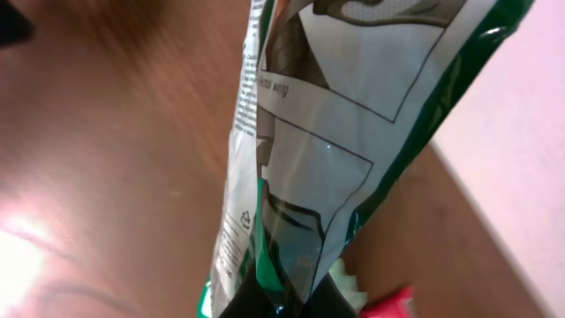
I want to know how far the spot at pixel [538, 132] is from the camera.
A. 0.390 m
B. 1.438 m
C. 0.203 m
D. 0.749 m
A.
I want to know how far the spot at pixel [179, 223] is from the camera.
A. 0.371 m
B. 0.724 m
A.
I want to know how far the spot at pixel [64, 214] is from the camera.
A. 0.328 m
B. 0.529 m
A.
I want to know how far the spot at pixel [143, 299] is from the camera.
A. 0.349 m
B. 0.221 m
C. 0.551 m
A.
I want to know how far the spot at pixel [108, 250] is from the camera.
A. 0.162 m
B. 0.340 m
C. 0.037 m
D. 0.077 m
B.
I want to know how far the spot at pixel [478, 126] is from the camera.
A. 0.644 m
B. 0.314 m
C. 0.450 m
C.
